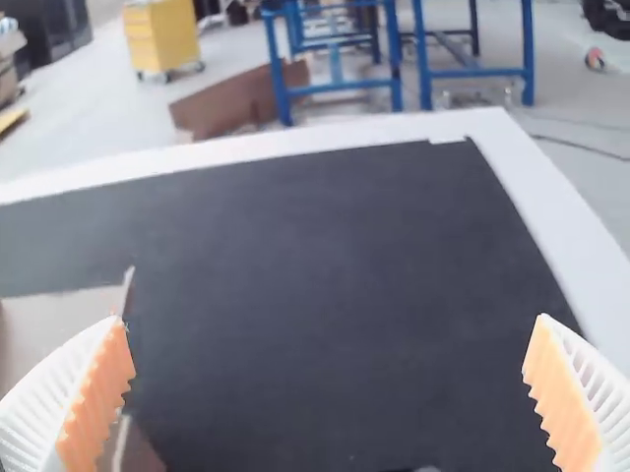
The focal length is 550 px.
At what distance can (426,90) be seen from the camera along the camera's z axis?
323.2 centimetres

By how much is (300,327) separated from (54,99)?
6.32 m

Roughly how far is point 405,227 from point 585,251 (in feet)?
0.82

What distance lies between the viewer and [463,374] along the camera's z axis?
0.49 metres

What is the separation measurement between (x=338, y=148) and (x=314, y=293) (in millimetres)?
420

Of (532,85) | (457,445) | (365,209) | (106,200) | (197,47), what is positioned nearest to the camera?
(457,445)

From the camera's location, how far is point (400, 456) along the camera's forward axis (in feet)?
1.38

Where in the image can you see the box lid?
(59, 325)

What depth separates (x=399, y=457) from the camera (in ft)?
1.38

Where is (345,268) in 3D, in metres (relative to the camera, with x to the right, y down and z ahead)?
(0.027, 0.025, 0.656)

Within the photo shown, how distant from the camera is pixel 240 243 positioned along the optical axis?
2.421 ft

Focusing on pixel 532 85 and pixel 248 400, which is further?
pixel 532 85

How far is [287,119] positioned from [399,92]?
0.74m

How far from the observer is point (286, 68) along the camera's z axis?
11.161 feet

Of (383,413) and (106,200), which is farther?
(106,200)

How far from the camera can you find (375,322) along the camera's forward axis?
0.57 metres

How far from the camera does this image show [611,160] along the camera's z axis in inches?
101.89

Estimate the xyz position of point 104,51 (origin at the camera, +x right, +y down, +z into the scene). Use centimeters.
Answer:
(-345.2, -312.1, 743.3)
